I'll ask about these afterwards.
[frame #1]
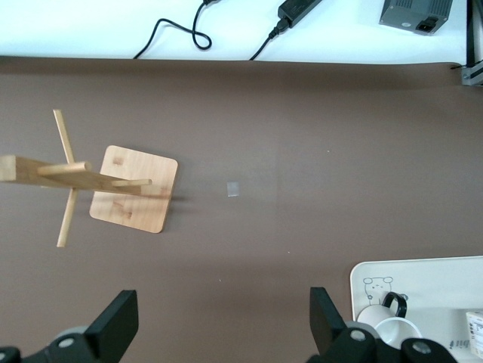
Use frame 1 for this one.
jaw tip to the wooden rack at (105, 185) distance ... 38 centimetres.
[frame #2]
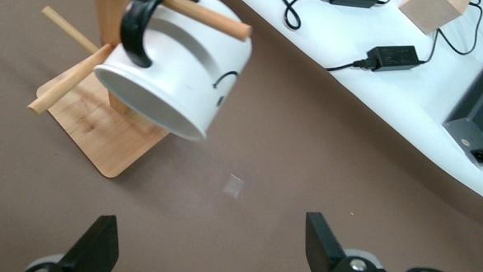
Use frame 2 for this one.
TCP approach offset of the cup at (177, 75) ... 5 centimetres.
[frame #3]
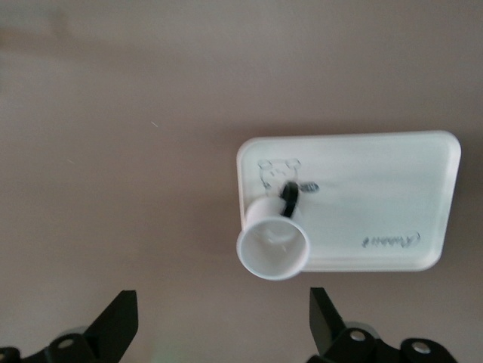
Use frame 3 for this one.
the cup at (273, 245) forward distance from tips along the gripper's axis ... 30 centimetres.
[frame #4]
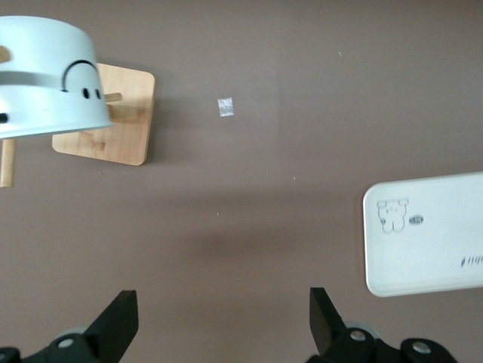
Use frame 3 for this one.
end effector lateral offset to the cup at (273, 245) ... Right 6 centimetres.
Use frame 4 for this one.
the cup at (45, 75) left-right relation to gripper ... Left.
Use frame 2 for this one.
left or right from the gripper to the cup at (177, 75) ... Left.
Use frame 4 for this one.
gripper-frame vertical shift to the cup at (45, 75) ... Up 14 centimetres.
